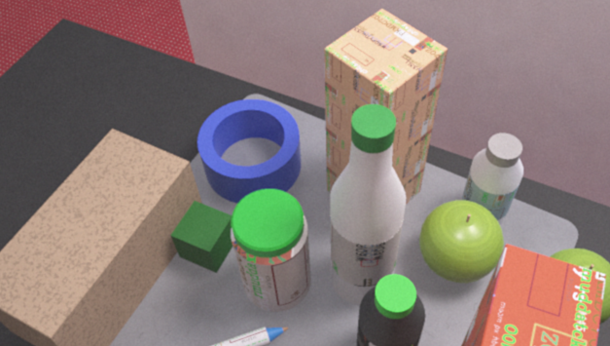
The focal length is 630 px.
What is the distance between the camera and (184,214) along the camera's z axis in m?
0.614

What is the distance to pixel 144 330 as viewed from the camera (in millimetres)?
584

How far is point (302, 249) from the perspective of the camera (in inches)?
20.47

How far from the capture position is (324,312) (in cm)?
58.8

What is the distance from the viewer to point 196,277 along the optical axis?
61.4 centimetres

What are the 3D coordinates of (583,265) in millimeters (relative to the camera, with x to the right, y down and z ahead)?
(238, 79, 535)

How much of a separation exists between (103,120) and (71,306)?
0.296 meters

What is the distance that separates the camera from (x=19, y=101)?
762 mm

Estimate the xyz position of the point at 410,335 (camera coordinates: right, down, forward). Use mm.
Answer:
(80, 124, 480)

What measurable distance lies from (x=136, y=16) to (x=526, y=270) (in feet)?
5.815

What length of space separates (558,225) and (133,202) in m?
0.417

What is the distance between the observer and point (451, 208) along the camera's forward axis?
0.571 meters

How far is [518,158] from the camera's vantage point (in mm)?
558

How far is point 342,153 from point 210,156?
14.2 centimetres

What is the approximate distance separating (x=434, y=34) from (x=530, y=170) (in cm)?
29.5

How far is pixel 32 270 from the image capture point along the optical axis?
522 mm

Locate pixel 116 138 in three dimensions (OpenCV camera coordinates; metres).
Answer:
(-0.181, -0.033, 0.602)

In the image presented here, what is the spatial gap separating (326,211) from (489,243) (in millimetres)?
174
